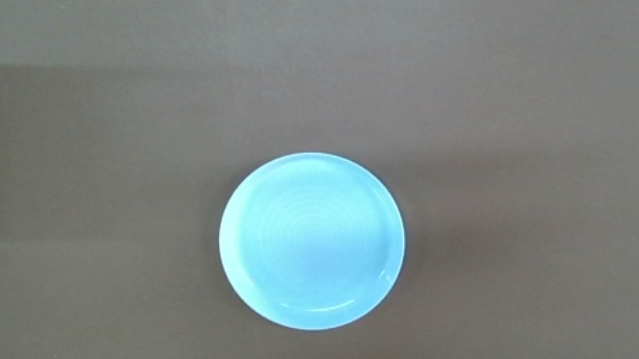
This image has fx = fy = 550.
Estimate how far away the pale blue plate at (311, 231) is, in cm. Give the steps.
Actual span ≈ 18.3 cm
Edges: (229, 200), (393, 282)
Span in pixels = sqrt((393 - 229)^2 + (282 - 200)^2) = 183 px
Distance from the camera = focal length * actual span / span in pixels = 550 * 18.3 / 183 = 55.0 cm
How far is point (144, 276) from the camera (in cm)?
56.2
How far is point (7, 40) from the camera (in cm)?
51.6
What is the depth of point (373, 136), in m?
0.54
